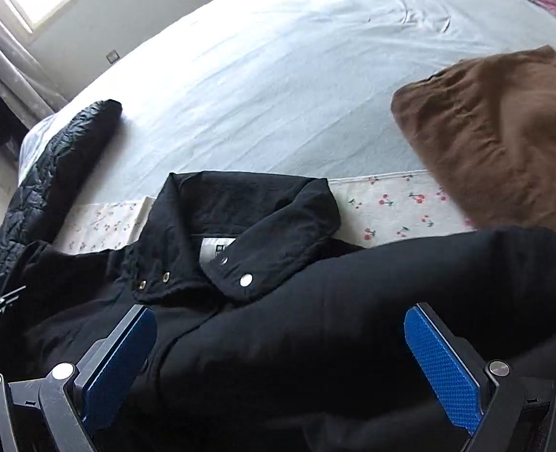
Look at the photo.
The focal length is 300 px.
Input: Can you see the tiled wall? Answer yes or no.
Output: no
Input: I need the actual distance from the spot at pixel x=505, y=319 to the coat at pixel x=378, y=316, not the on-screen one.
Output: 8 centimeters
